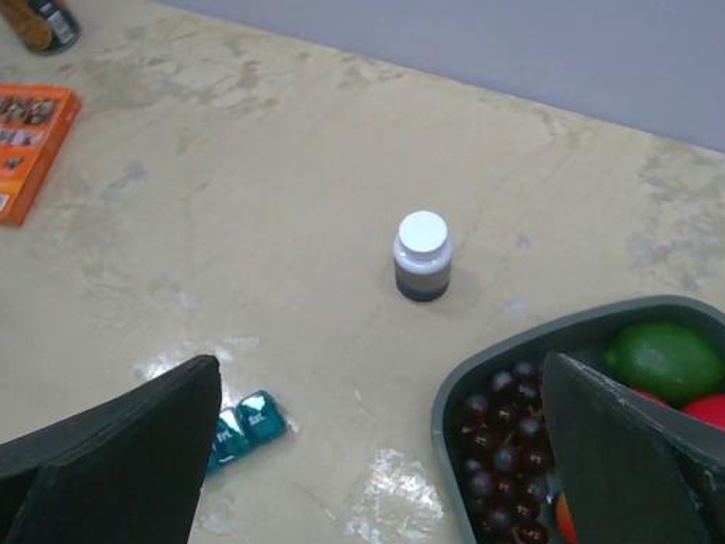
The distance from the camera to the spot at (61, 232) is 584 millimetres.
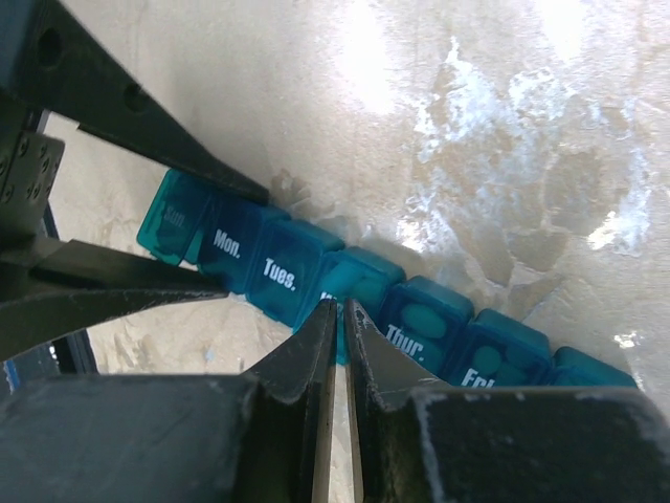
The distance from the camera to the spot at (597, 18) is 126 millimetres.
